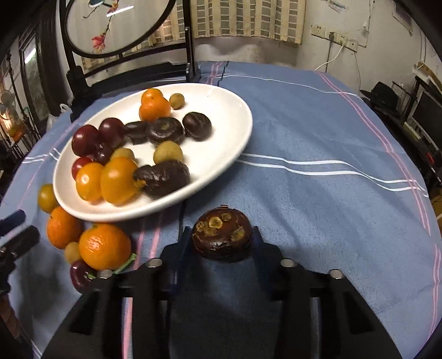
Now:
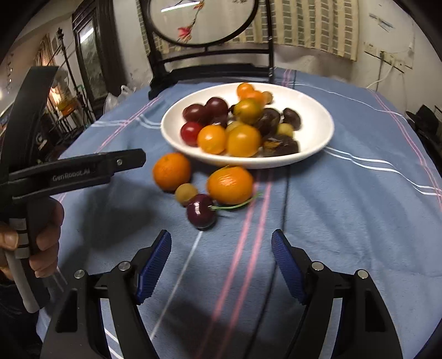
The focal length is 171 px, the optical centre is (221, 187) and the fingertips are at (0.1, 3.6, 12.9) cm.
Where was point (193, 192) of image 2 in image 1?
[76, 254]
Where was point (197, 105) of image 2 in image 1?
[82, 135]
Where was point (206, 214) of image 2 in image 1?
[85, 284]
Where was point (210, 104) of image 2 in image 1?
[102, 128]
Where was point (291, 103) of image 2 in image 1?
[206, 102]
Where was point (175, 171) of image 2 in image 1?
[62, 227]
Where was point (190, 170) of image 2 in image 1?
[79, 223]
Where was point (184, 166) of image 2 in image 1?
[69, 221]
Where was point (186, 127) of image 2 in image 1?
[76, 163]
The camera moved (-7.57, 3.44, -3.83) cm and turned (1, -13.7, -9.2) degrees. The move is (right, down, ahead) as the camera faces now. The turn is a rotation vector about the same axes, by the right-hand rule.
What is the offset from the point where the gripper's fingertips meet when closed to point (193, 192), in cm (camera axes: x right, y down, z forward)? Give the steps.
In image 1: (76, 254)
Lens distortion: too large to triangulate
Estimated depth ≈ 16.0 cm
Right of the camera = (x − centre x) × depth ÷ focal length = (193 − 221) × 16.0 ÷ 171 = -2.6 cm
Down from the camera = (y − centre y) × depth ÷ focal length = (192 − 187) × 16.0 ÷ 171 = 0.5 cm
Offset = (right, down, depth) − fingertips = (-2.6, 0.5, 16.0) − (0.1, 3.6, 12.9) = (-2.7, -3.1, 3.1) cm
Would the fingertips close on that exact spot? no
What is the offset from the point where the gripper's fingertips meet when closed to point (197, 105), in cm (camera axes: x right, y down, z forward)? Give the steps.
In image 1: (82, 135)
Lens distortion: too large to triangulate
Estimated depth ≈ 21.1 cm
Right of the camera ≈ -3.3 cm
Down from the camera ≈ -11.1 cm
Offset = (right, down, depth) − fingertips = (-3.3, -11.1, 21.1) − (0.1, 3.6, 12.9) = (-3.4, -14.7, 8.2) cm
Would the fingertips close on that exact spot? no
